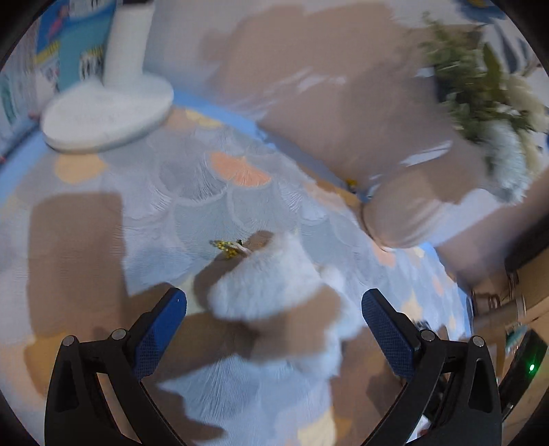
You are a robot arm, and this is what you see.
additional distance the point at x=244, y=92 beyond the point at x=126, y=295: 0.123 meters
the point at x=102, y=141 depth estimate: 0.106 meters
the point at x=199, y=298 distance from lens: 0.104 meters
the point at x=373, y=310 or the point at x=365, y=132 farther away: The point at x=365, y=132
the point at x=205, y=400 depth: 0.078 meters
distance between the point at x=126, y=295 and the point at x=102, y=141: 0.112 meters
